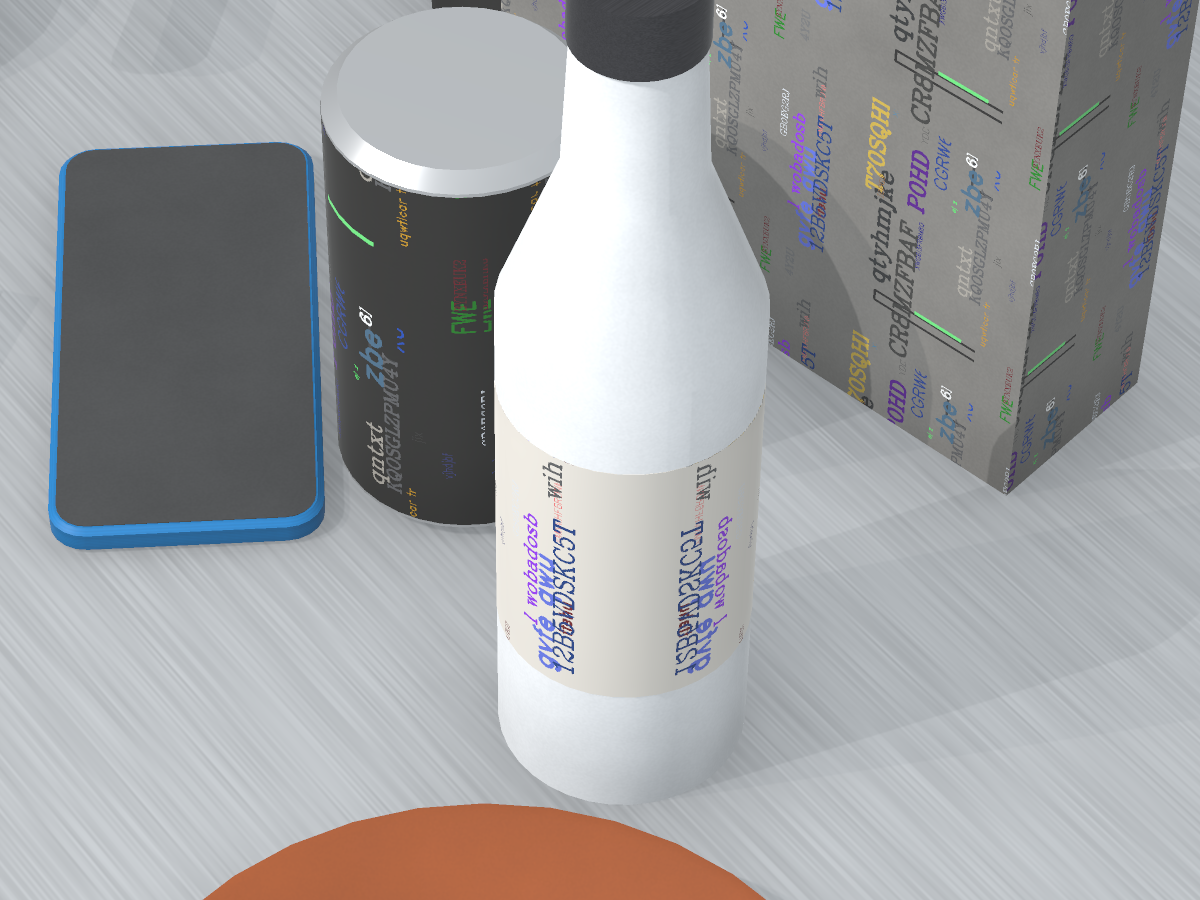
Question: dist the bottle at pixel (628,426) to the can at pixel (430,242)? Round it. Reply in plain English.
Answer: Close to 4 in.

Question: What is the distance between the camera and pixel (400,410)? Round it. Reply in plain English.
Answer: I'd say 37 in.

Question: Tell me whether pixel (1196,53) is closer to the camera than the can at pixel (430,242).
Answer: No

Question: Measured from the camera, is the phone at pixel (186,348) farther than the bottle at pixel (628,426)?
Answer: Yes

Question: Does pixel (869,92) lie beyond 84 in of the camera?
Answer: No

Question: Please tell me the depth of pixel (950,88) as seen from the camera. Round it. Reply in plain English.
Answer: 36 in.

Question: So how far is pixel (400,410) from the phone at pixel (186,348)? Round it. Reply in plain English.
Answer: It comes to 3 in.

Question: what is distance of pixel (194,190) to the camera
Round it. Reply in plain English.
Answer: 41 in or so.

